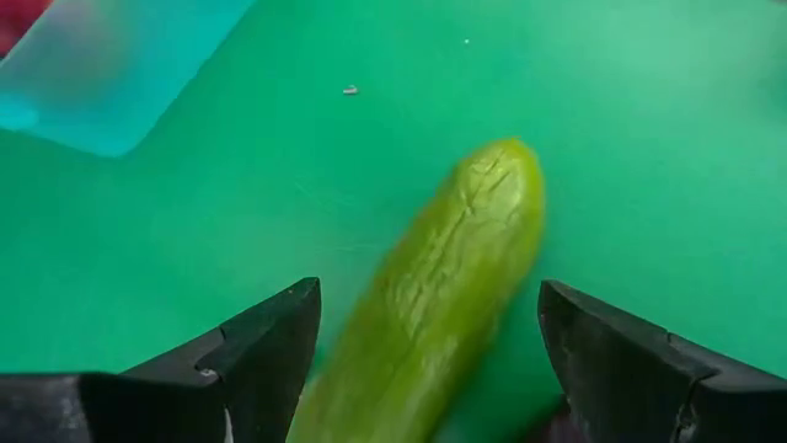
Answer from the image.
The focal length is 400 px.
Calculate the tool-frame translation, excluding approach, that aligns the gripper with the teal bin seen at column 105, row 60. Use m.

0.15 metres to the left, then 0.06 metres up

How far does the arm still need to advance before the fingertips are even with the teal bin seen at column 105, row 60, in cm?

about 10 centimetres

